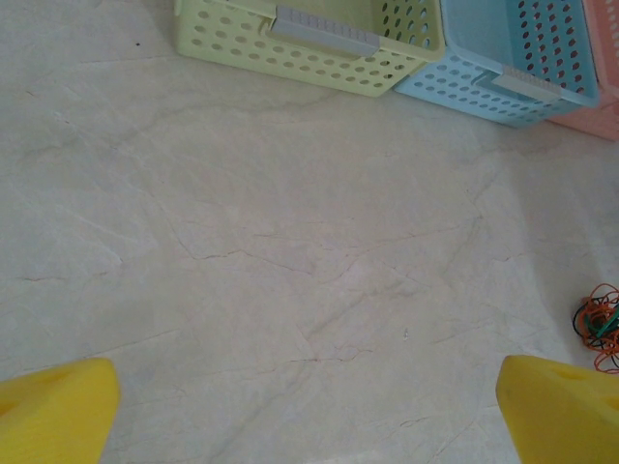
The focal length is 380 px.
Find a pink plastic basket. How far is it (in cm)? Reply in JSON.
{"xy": [601, 121], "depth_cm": 46.8}
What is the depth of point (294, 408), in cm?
27.9
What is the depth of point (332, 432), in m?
0.29
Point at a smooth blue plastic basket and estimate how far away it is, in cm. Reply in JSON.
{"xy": [518, 74], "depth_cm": 33.2}
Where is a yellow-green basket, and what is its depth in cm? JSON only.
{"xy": [351, 45], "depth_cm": 26.9}
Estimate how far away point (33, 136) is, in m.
0.24
